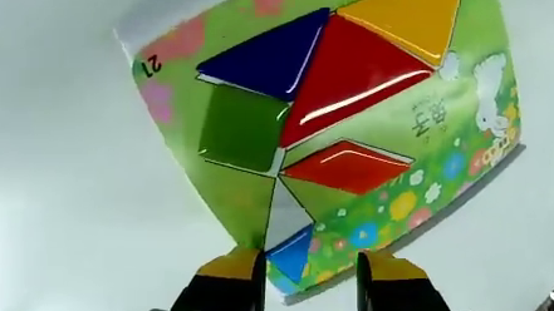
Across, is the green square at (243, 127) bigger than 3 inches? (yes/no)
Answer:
No
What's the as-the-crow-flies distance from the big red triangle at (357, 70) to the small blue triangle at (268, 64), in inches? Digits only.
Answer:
1.6
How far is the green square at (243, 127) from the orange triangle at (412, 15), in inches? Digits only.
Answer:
3.9
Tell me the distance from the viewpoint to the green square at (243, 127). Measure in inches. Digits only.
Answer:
4.4
